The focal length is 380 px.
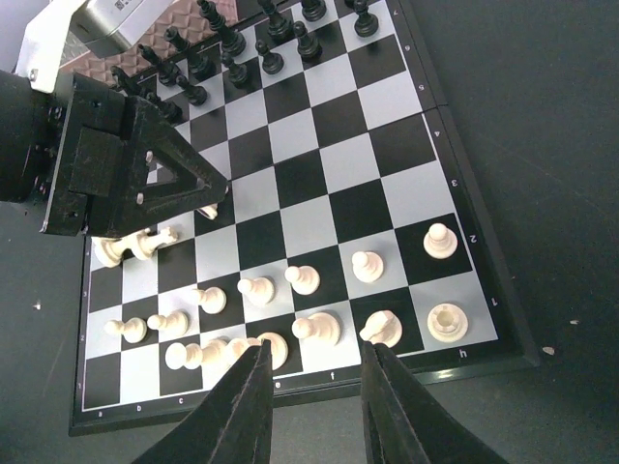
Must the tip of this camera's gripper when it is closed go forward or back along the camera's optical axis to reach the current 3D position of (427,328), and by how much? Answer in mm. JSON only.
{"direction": "forward", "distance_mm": 86}

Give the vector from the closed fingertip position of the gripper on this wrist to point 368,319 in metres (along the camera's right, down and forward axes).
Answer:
(0.028, 0.010, 0.093)

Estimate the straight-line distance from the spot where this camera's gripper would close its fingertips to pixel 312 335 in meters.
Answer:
0.084

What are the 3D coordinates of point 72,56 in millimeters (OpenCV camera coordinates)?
(-228, -173, 366)

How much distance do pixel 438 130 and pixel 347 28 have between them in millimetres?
104

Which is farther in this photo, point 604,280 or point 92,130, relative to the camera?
point 604,280

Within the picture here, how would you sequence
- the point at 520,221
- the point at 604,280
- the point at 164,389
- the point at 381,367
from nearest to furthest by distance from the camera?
1. the point at 381,367
2. the point at 604,280
3. the point at 520,221
4. the point at 164,389

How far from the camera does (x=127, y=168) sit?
0.172 meters

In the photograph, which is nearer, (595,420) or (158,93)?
(595,420)

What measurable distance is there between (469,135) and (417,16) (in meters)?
0.100

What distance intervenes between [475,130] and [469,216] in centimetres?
6.0

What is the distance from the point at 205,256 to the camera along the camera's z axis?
243 mm

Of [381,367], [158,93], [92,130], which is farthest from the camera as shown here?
[158,93]

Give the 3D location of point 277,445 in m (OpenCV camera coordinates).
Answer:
(-0.016, 0.117, 0.208)

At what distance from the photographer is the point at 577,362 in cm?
16.9

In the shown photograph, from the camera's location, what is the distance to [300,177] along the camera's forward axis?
0.767 ft

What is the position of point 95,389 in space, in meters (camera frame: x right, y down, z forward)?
(-0.138, 0.103, 0.246)

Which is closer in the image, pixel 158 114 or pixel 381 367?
pixel 381 367

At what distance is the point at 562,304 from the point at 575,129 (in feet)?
0.307

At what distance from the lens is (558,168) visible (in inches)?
7.67

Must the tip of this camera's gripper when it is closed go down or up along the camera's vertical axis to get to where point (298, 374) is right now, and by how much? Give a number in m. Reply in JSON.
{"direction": "down", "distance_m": 0.041}

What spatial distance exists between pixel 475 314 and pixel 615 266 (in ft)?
0.225

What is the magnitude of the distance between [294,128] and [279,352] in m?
0.140

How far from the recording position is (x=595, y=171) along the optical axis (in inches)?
7.41

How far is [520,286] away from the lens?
186 millimetres

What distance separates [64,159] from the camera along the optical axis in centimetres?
14.5

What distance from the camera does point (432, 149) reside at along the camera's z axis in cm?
20.8
